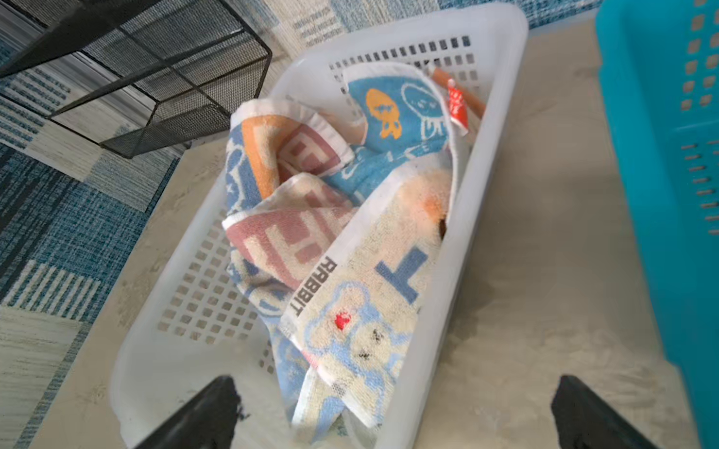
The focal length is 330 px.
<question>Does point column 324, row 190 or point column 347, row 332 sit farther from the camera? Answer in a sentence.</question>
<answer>Of point column 324, row 190 and point column 347, row 332, the camera is farther from point column 324, row 190.</answer>
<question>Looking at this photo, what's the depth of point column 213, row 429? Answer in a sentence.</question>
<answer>As far as I can tell, point column 213, row 429 is 9.0 cm from the camera.</answer>
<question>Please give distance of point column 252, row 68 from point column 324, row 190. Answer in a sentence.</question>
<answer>Taking depth into account, point column 252, row 68 and point column 324, row 190 are 30.2 cm apart.</answer>
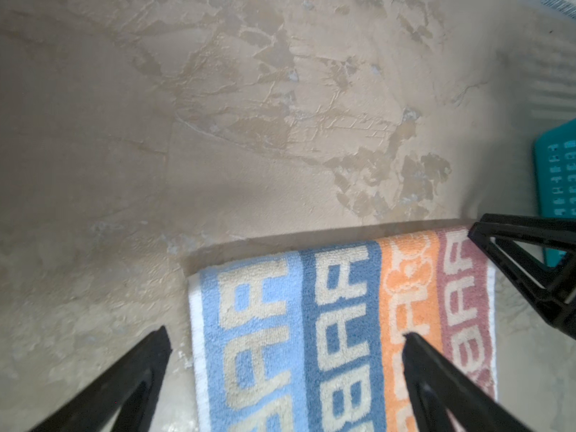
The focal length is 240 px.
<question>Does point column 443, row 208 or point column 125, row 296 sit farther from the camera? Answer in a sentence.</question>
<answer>Of point column 443, row 208 and point column 125, row 296, the camera is farther from point column 443, row 208.</answer>
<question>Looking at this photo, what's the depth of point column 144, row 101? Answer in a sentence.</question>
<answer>As far as I can tell, point column 144, row 101 is 13.5 cm from the camera.</answer>
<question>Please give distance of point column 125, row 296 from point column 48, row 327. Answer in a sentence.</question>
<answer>Taking depth into account, point column 125, row 296 and point column 48, row 327 are 3.4 cm apart.</answer>
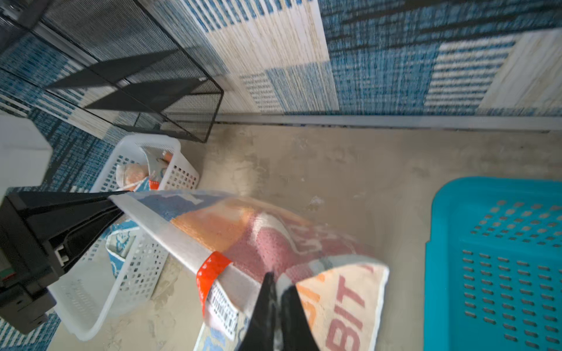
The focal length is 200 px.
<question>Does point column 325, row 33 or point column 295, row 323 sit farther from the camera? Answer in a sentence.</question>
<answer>Of point column 325, row 33 and point column 295, row 323, the camera is farther from point column 325, row 33.</answer>
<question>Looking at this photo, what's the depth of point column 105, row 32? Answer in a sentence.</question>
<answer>As far as I can tell, point column 105, row 32 is 43.4 cm from the camera.</answer>
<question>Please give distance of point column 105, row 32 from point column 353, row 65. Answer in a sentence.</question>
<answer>Taking depth into account, point column 105, row 32 and point column 353, row 65 are 52.9 cm apart.</answer>
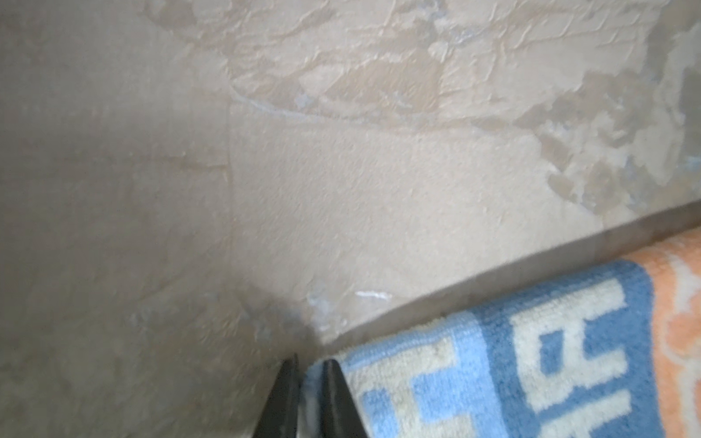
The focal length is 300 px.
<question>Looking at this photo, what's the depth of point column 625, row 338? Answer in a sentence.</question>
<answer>As far as I can tell, point column 625, row 338 is 12.1 cm from the camera.</answer>
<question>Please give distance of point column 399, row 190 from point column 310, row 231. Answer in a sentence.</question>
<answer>Taking depth into account, point column 399, row 190 and point column 310, row 231 are 3.4 cm apart.</answer>
